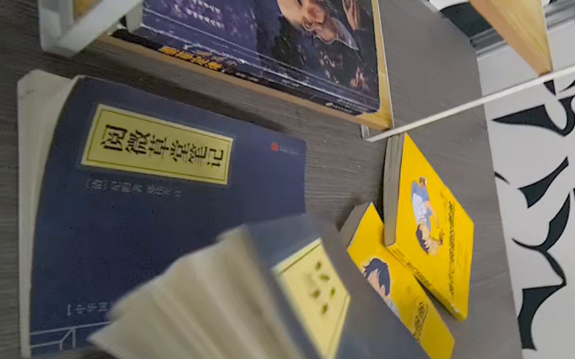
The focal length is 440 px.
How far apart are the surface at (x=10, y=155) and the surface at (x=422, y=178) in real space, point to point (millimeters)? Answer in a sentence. distance from the surface at (x=10, y=155) to the surface at (x=422, y=178) is roughly 384 mm
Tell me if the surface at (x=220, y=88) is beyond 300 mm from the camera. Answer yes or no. yes
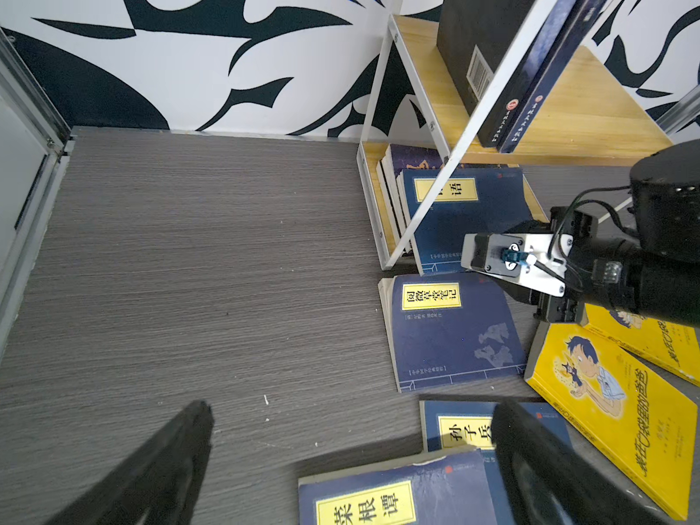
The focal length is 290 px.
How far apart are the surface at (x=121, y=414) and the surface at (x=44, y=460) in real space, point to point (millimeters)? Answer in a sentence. distance from the surface at (x=121, y=414) to the surface at (x=44, y=460) is roughly 58 mm
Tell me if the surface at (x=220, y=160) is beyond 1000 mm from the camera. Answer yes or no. no
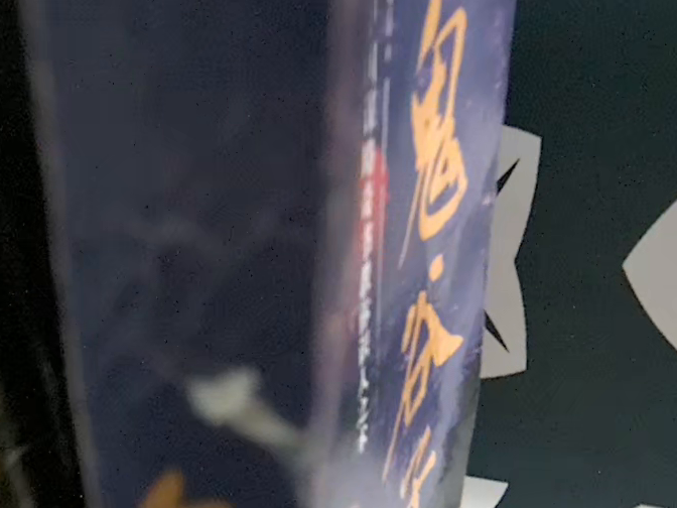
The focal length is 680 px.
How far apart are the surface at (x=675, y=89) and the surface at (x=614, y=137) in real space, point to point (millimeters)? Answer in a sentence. distance from the surface at (x=675, y=89) to the surface at (x=614, y=137) is roughly 26 mm
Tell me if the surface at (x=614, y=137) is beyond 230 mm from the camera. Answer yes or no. yes
